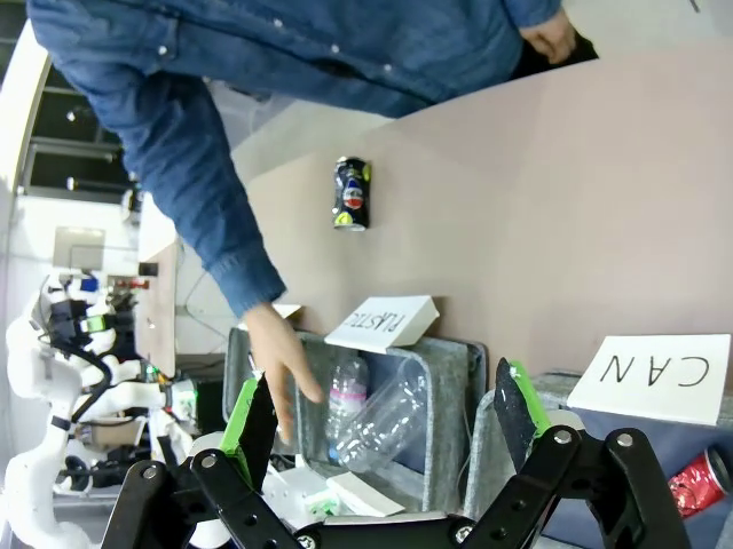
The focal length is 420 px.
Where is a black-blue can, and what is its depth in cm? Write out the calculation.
Pixel: (352, 193)
Opposite edges: (351, 229), (353, 157)
Span in pixels = sqrt((353 - 351)^2 + (229 - 157)^2) = 72 px
True span: about 11.5 cm
Distance = focal length * true span / span in pixels = 420 * 11.5 / 72 = 67.1 cm
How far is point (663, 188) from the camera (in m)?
0.32
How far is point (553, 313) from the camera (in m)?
0.41
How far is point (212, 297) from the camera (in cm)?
290.2
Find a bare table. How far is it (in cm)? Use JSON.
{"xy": [550, 172], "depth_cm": 41.8}
